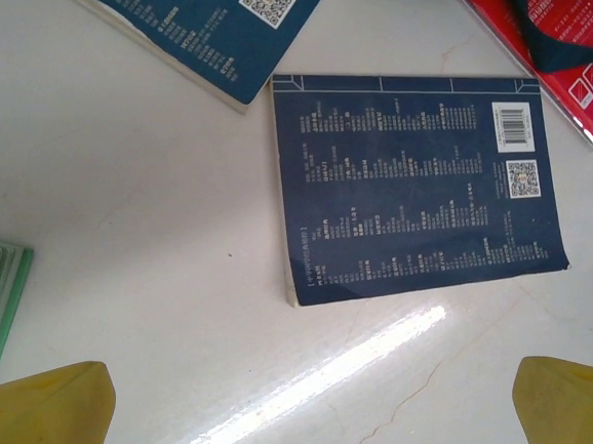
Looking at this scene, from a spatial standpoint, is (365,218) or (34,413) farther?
(365,218)

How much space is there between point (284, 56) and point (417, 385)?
21.3cm

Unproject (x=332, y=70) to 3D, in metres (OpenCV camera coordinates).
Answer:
(0.022, -0.090, 0.241)

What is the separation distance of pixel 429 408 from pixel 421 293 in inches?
2.83

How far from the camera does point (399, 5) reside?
0.252m

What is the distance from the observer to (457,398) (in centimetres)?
25.1

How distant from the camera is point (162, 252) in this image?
8.47 inches

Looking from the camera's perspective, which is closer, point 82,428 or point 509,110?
point 82,428

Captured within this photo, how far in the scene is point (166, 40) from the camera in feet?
0.692

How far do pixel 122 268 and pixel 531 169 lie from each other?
25.8 centimetres

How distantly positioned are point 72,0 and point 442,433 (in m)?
0.324

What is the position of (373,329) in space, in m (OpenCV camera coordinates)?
(0.047, 0.065, 0.240)

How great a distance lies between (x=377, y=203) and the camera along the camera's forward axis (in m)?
0.236

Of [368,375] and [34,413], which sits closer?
[34,413]

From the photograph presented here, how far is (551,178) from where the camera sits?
26.5 centimetres

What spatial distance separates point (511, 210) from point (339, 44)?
151 mm

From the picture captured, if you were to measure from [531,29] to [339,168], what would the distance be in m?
0.168

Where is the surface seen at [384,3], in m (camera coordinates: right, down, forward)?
(0.055, -0.136, 0.249)

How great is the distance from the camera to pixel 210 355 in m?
0.218

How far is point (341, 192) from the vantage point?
0.232 metres

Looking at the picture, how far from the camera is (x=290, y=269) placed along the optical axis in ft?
0.729
